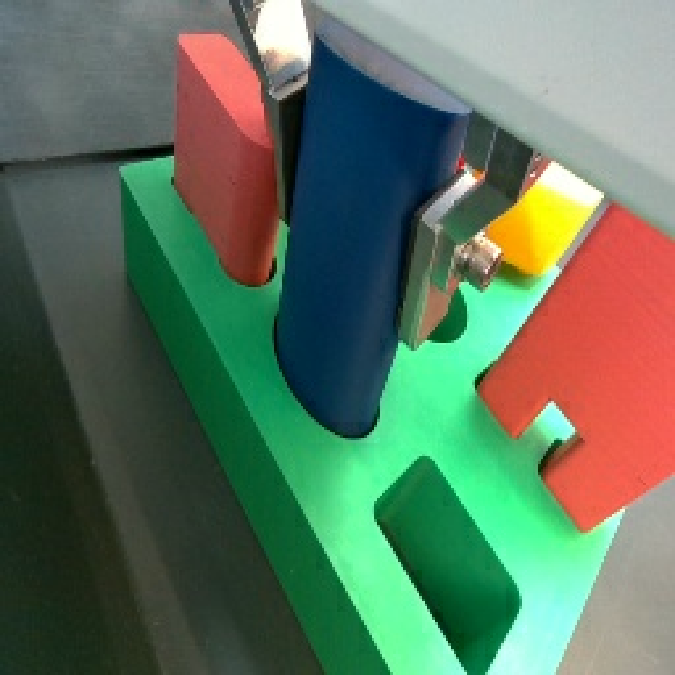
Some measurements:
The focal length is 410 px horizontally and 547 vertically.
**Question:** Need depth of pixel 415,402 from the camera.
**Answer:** 17.9 cm.

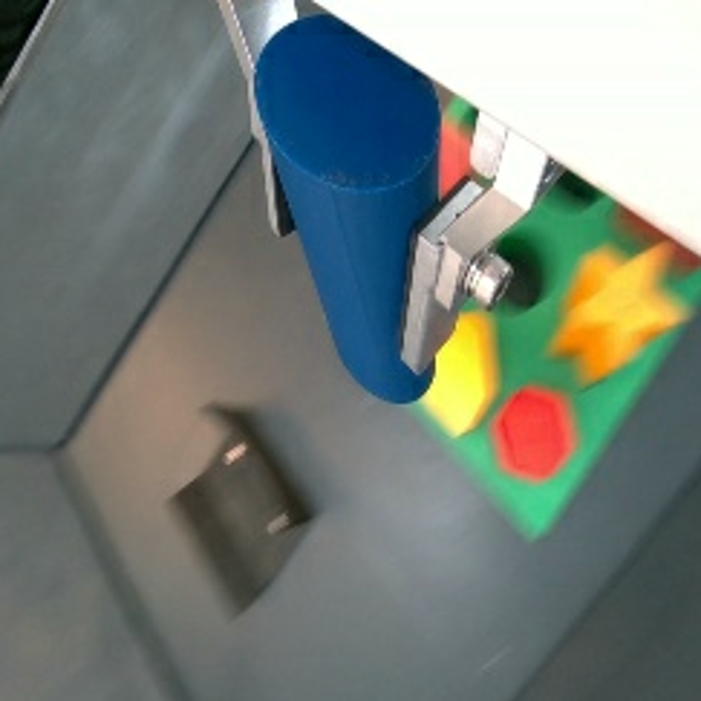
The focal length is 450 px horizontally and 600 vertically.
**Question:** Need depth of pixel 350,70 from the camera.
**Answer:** 11.9 cm.

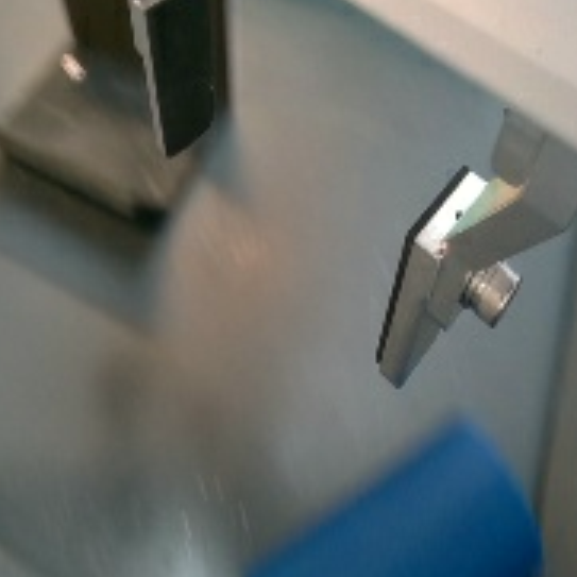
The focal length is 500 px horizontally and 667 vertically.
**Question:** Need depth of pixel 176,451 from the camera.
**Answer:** 21.7 cm.

